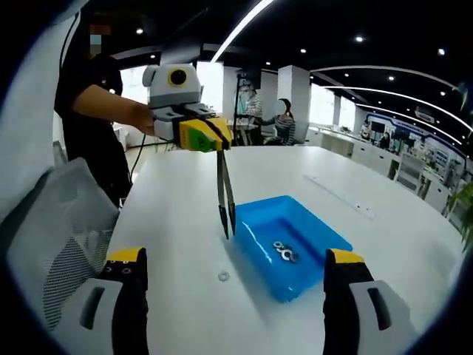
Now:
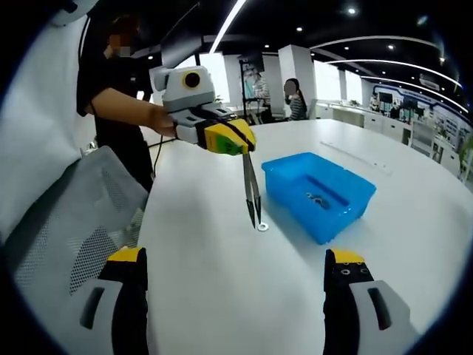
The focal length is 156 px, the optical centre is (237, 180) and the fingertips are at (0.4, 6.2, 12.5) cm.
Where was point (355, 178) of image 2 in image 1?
[331, 233]
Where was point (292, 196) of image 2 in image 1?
[259, 246]
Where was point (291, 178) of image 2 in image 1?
[263, 221]
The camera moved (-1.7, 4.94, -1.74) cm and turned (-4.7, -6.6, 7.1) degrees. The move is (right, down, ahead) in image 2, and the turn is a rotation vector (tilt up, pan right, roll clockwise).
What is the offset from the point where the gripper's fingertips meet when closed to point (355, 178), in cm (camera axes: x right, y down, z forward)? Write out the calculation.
Same point in image 1: (331, 233)
Lens distortion: too large to triangulate
Estimated depth: about 20.1 cm
Right of the camera: about 19.0 cm
Down from the camera: about -0.4 cm
From the fingertips = (right, down, depth) - fingertips = (19.0, -0.4, 20.1) - (0.4, 6.2, 12.5) = (18.6, -6.6, 7.6) cm
Between the fingers? no
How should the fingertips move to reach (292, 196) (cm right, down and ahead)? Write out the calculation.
Same point in image 1: (259, 246)
Lens distortion: too large to triangulate
Estimated depth: about 20.8 cm
Right of the camera: about 7.6 cm
Down from the camera: about 2.1 cm
From the fingertips = (right, down, depth) - fingertips = (7.6, 2.1, 20.8) - (0.4, 6.2, 12.5) = (7.2, -4.1, 8.3) cm
Between the fingers? no
